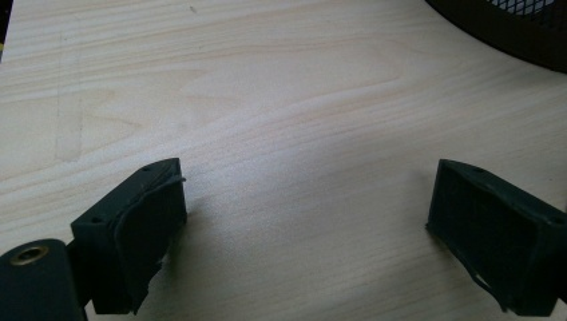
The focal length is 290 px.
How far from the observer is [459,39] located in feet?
0.525

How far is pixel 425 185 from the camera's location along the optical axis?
119mm

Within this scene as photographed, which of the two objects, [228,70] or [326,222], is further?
[228,70]

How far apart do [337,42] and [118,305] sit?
0.488 feet

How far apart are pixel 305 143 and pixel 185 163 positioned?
0.051m

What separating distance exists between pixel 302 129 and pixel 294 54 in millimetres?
47

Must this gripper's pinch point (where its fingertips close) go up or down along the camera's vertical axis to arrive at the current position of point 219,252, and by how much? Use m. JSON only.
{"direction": "down", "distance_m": 0.025}

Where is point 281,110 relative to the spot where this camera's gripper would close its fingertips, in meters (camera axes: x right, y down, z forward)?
(-0.011, -0.031, 0.021)

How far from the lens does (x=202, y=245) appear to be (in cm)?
10.5

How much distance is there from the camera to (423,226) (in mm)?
111

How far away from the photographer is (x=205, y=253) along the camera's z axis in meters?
0.104

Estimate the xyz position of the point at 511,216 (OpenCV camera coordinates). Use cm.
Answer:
(5.1, 1.2, 6.5)

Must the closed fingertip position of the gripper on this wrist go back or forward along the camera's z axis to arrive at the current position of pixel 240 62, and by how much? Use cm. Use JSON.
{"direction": "forward", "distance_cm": 3.5}

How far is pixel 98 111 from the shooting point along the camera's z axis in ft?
0.433

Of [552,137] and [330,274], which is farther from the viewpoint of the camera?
[552,137]

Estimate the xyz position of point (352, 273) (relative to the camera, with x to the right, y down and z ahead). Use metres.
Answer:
(0.024, 0.039, 0.100)

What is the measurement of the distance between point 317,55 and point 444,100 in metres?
0.066

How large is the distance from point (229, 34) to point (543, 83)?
0.538 feet

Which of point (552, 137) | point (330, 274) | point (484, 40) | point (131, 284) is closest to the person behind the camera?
point (131, 284)

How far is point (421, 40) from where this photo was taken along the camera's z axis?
158 millimetres

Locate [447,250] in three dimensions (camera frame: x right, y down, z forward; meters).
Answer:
(0.060, 0.033, 0.106)

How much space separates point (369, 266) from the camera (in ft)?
0.333

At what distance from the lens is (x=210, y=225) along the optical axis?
107 mm

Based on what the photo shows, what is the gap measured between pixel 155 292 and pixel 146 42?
12.6cm

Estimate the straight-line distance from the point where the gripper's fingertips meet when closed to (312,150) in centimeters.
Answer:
1.6

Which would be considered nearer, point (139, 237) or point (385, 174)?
point (139, 237)

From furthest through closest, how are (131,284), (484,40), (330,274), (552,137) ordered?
1. (484,40)
2. (552,137)
3. (330,274)
4. (131,284)
